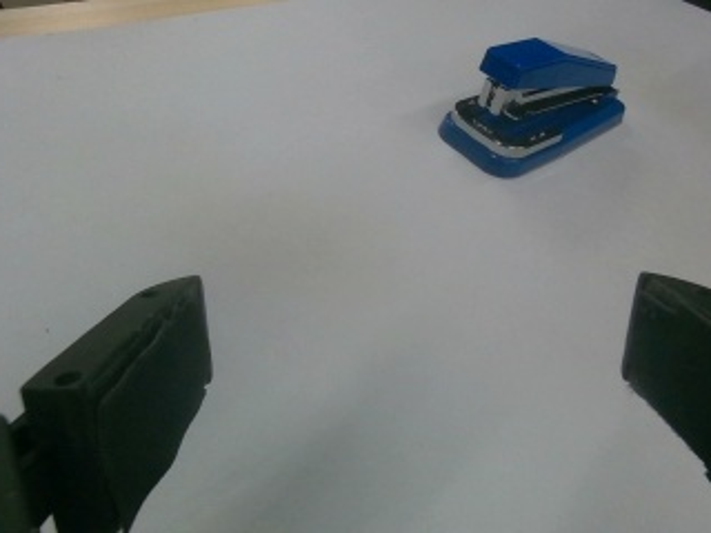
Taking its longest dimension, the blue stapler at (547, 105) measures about 0.108 m.
